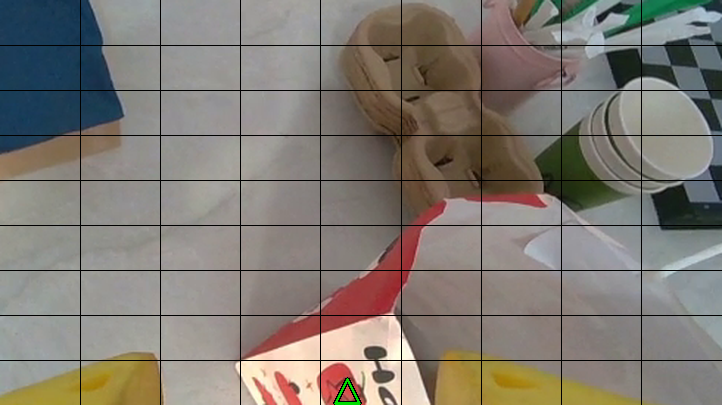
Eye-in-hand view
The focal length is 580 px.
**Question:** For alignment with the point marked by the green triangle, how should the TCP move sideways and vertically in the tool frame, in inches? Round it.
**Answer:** Go 1 inch right and 5 inches down.

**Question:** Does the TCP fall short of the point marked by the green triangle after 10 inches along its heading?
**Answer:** no

